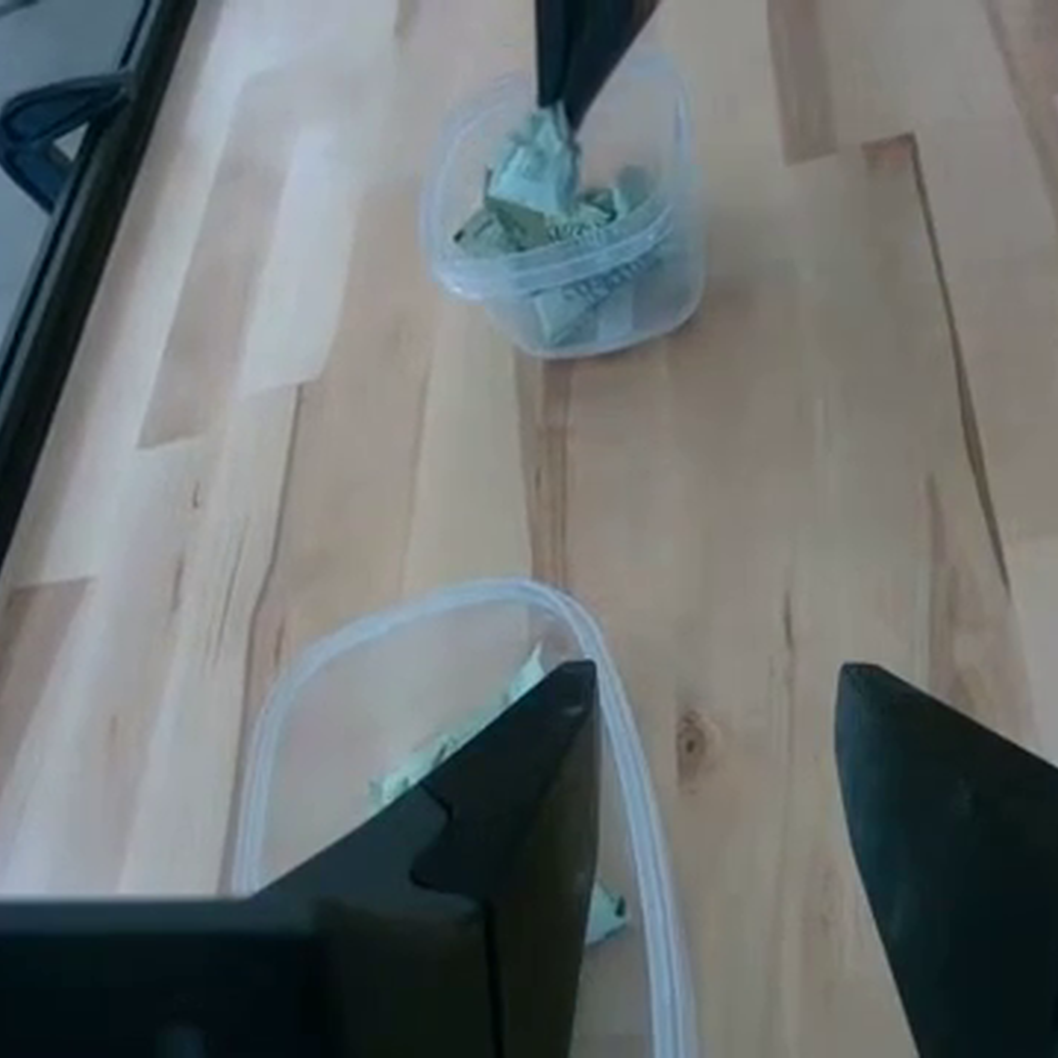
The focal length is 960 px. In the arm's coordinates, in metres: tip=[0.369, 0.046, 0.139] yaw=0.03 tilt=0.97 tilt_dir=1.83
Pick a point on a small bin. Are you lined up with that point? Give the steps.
Small bin: pixel (636, 263)
Going straight down, the gripper lands at: (871, 927)
Offset right in the image: about -0.038 m
Offset up in the image: about 0.179 m
Image right, in the arm's axes = (cos(yaw), sin(yaw)) = (cos(0.03), sin(0.03)) = (1.000, 0.030)
Image up, in the arm's axes = (-sin(yaw), cos(yaw)) = (-0.030, 1.000)
Move = offset right * image right + offset up * image up = -0.038 * (1.000, 0.030) + 0.179 * (-0.030, 1.000) = (-0.043, 0.178) m
Goal = tip + move = (0.369, 0.046) + (-0.043, 0.178) = (0.326, 0.224) m
Length of the move = sqrt((-0.043)^2 + 0.178^2) = 0.183 m
Lined up (within 0.02 m)? 0.183 >= 0.02, so no
